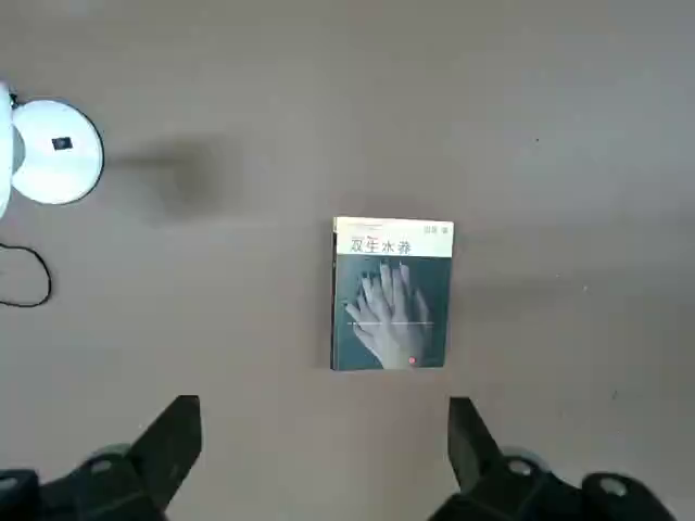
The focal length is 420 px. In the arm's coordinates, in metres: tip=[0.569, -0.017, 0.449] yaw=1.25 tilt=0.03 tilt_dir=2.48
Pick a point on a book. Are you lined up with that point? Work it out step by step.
Book: pixel (392, 263)
Going straight down, the gripper lands at: (345, 273)
Error right in the image ≈ 0.064 m
Error up in the image ≈ 0.013 m
Image right, in the arm's axes = (cos(yaw), sin(yaw)) = (cos(1.25), sin(1.25)) = (0.315, 0.949)
Image up, in the arm's axes = (-sin(yaw), cos(yaw)) = (-0.949, 0.315)
Move = error right × image right + error up × image up = 0.064 × (0.315, 0.949) + 0.013 × (-0.949, 0.315) = (0.008, 0.065) m
New position = tip + move = (0.569, -0.017) + (0.008, 0.065) = (0.577, 0.048) m
Length of the move = √(0.008² + 0.065²) = 0.065 m
Lined up (within 0.02 m)? 0.065 ≥ 0.02, so no
